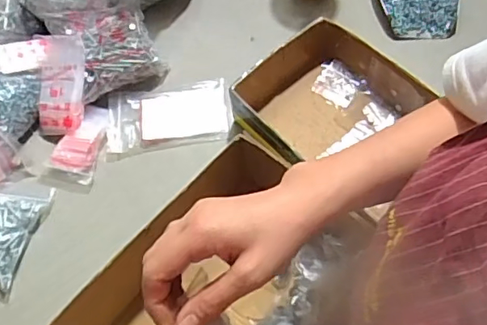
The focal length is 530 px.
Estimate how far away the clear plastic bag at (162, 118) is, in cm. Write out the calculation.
Edges: (107, 129), (231, 108)
Physical size ≈ 16.9 cm
Size in the image = sqrt((231 - 107)^2 + (129 - 108)^2) = 126 px
Depth = focal length * physical size / size in the image = 530 * 16.9 / 126 = 71.1 cm
